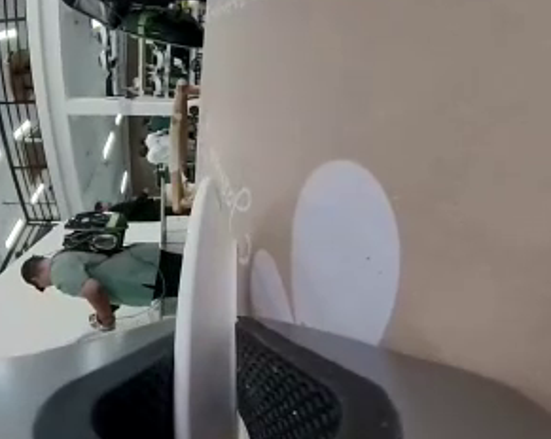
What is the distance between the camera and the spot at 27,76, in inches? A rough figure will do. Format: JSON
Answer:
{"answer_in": 128}
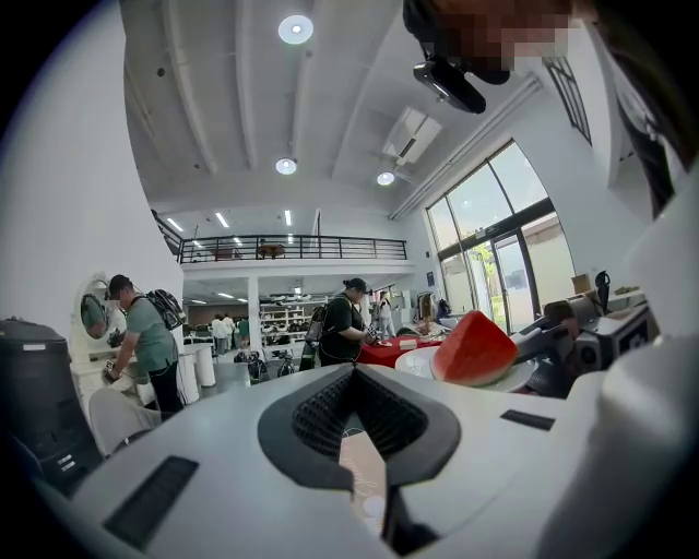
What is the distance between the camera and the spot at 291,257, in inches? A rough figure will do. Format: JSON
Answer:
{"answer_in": 200}
